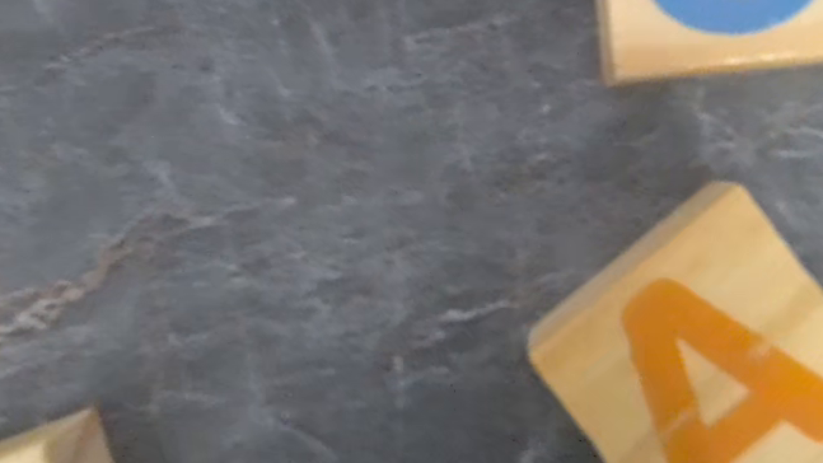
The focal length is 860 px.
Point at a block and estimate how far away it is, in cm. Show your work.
Location: (724, 378)
Endpoints: (602, 460), (822, 289)
Size in the image = √((822 − 602)² + (460 − 289)²) = 279 px
Actual size ≈ 3.0 cm
Distance from the camera = focal length × actual size / size in the image = 860 × 3.0 / 279 = 9.2 cm
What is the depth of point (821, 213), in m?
0.108
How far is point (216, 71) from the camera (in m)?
0.115
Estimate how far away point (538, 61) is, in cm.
11.1
